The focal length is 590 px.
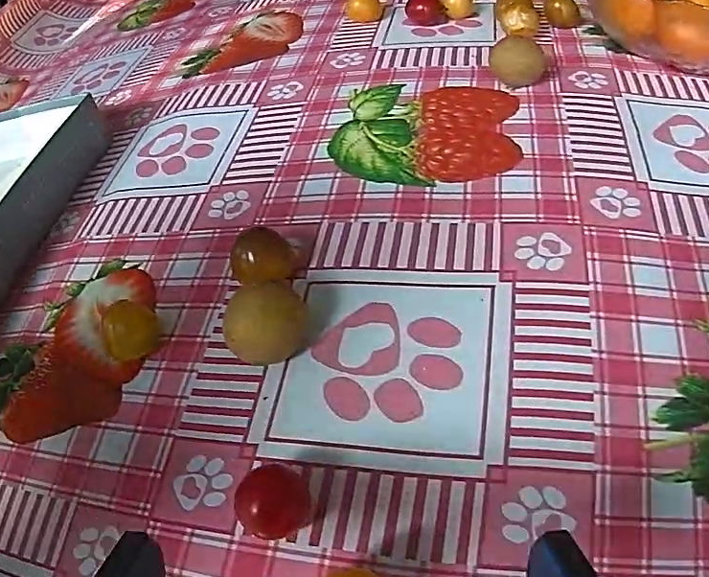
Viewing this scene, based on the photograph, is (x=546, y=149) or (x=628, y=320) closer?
(x=628, y=320)

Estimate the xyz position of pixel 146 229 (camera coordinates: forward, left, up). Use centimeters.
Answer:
(25.1, 9.2, 2.8)

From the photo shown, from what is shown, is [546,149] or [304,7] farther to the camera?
[304,7]

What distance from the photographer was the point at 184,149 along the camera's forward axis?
0.288m

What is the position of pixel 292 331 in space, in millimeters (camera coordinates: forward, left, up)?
(178, 19, -13)

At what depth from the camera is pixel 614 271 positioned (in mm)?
186

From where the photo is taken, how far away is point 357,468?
0.520ft

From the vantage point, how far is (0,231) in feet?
0.783

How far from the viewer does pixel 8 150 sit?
33.4 cm

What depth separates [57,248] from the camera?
262mm

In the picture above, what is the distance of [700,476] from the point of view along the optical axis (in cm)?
13.5

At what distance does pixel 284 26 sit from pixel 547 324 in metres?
0.291

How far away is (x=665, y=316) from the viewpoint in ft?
0.563

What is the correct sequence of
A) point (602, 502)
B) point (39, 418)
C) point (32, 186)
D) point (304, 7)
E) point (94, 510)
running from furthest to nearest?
point (304, 7)
point (32, 186)
point (39, 418)
point (94, 510)
point (602, 502)

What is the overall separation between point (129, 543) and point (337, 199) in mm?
166

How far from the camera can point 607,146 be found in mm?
230

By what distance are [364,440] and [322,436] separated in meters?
0.013

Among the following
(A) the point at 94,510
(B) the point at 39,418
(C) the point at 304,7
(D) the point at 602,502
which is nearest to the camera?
(D) the point at 602,502

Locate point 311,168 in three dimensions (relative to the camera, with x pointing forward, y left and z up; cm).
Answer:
(25.4, 1.8, 5.3)

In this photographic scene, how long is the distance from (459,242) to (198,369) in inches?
3.97

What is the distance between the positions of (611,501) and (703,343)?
0.063 meters

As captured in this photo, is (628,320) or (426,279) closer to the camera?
(628,320)

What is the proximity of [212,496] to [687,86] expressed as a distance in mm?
284
